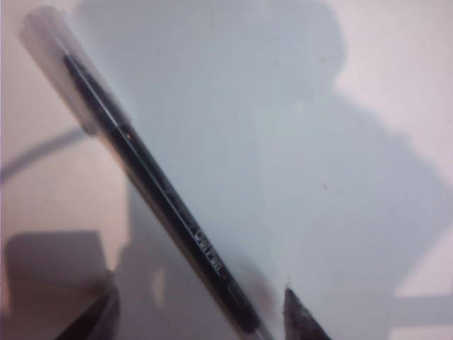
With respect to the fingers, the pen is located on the left.
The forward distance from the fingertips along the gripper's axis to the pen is 3.5 cm.
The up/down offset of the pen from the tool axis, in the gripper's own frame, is 6.0 cm up.
